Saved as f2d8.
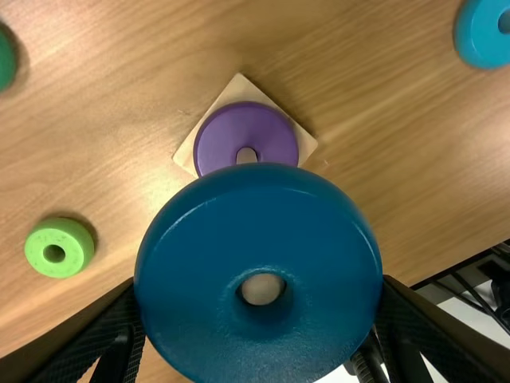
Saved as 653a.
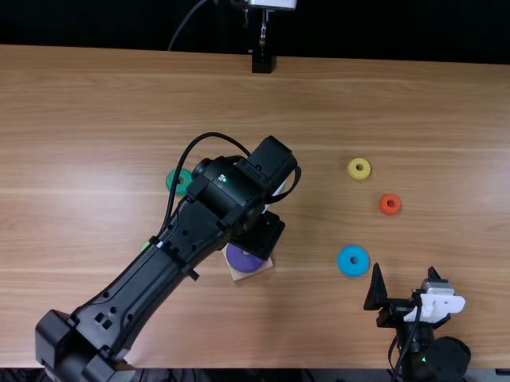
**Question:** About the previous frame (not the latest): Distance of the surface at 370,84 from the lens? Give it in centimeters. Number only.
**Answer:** 25.4

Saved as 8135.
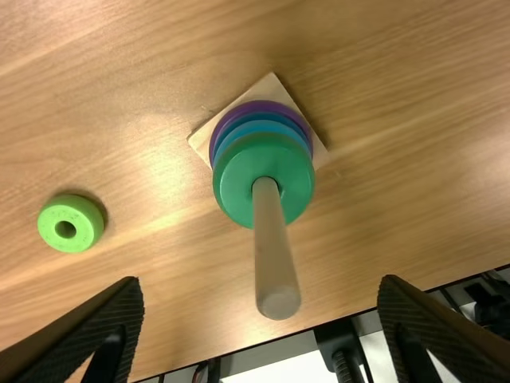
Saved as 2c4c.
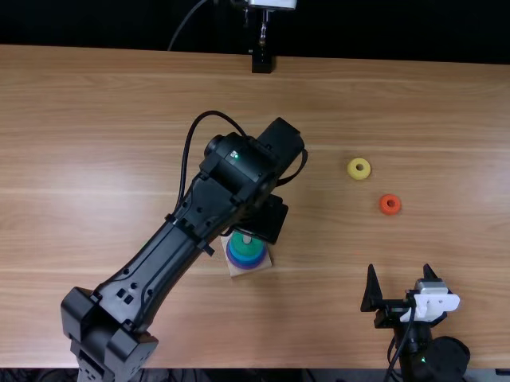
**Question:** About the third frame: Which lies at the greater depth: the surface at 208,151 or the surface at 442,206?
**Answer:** surface at 442,206

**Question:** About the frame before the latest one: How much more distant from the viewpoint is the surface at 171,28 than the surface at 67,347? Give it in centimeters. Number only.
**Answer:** 16.5

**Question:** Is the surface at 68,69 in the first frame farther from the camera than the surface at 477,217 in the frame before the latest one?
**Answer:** No

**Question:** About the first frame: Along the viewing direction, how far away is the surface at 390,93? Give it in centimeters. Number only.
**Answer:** 25.7

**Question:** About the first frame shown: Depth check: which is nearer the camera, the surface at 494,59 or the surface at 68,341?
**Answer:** surface at 68,341

